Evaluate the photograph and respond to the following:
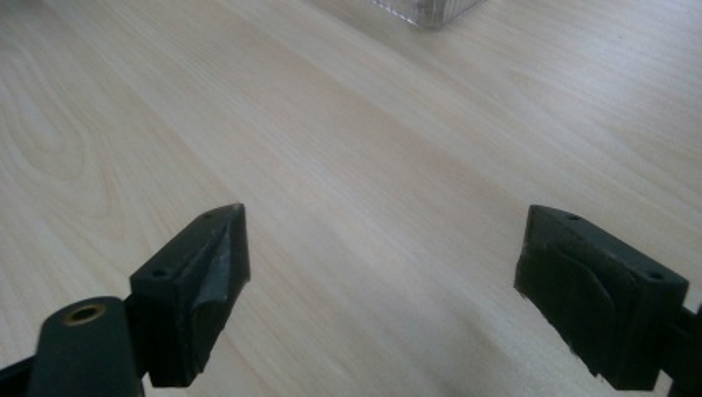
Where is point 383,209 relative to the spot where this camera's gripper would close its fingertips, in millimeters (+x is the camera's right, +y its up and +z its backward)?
(5, 2, -38)

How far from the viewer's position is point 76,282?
0.462 feet

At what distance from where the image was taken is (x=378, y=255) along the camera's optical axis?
14.0cm

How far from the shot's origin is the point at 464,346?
0.122 meters

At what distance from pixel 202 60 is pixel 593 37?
22.0 cm

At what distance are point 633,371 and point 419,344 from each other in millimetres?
66

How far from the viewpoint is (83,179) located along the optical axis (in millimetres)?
166

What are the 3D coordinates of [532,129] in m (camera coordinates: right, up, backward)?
(0.085, 0.032, -0.168)

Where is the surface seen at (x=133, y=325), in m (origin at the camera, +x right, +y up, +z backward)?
(-0.039, -0.023, -0.064)

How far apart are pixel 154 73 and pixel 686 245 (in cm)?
26.2

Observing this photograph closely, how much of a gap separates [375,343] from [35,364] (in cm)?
9.4

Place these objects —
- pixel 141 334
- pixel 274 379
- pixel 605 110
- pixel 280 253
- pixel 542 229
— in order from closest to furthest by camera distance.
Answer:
pixel 141 334 → pixel 542 229 → pixel 274 379 → pixel 280 253 → pixel 605 110

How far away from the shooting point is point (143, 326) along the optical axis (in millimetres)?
64

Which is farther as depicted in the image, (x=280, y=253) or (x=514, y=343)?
(x=280, y=253)

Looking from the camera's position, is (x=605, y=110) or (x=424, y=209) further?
(x=605, y=110)

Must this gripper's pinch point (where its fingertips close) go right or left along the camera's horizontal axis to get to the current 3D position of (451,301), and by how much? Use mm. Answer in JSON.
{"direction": "right", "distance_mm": 27}

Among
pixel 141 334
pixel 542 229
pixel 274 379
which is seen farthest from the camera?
pixel 274 379

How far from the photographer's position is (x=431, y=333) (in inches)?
4.90

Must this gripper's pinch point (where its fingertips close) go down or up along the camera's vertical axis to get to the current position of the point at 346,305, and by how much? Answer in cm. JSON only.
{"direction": "down", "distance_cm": 3.2}

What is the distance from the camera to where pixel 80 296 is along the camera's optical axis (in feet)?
0.451

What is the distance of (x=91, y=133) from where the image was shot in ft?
0.595

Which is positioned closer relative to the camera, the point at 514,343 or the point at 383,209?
the point at 514,343

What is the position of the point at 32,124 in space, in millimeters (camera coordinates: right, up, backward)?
(-166, 38, -186)

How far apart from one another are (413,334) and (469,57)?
149 mm

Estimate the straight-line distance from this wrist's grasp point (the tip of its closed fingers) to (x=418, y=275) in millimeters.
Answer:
36

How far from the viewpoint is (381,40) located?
20.6 centimetres
